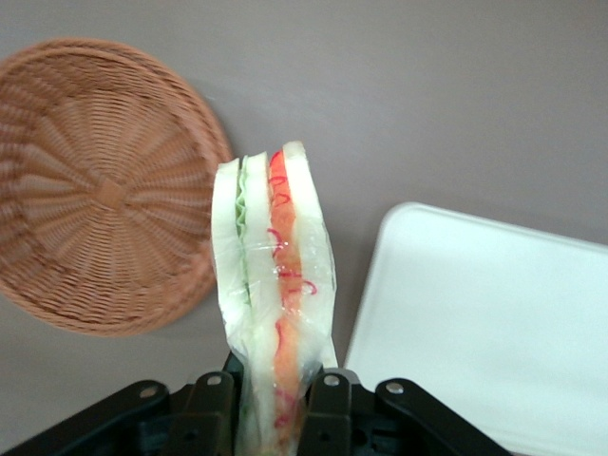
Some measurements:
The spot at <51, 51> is 5.6 cm above the tabletop.
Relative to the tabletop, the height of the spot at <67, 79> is 2.9 cm.
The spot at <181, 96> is 6.0 cm above the tabletop.
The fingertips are 25.8 cm off the tabletop.
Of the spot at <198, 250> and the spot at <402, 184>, the spot at <402, 184> is lower.
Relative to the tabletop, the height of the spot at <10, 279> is 4.6 cm.
